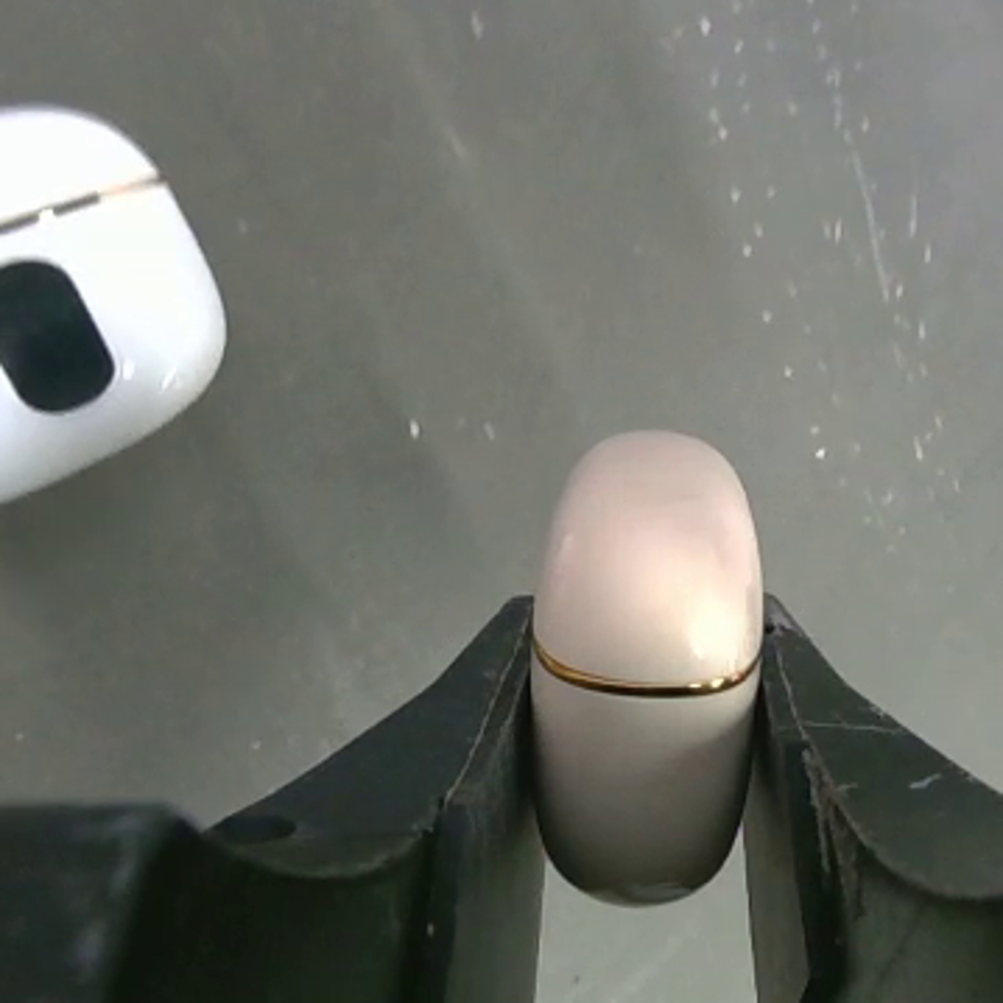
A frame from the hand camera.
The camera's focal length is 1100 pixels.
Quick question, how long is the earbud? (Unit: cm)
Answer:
about 4.7 cm
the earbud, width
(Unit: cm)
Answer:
about 2.1 cm
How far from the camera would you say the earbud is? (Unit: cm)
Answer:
about 9.8 cm
